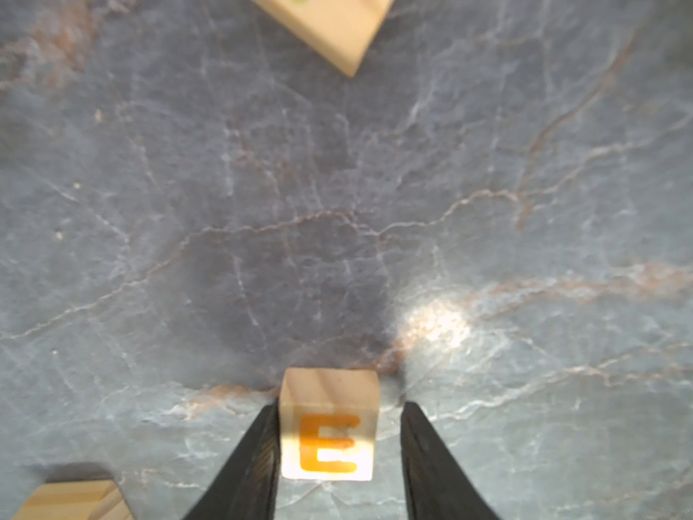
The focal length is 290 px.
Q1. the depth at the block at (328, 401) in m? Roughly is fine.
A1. Around 0.09 m

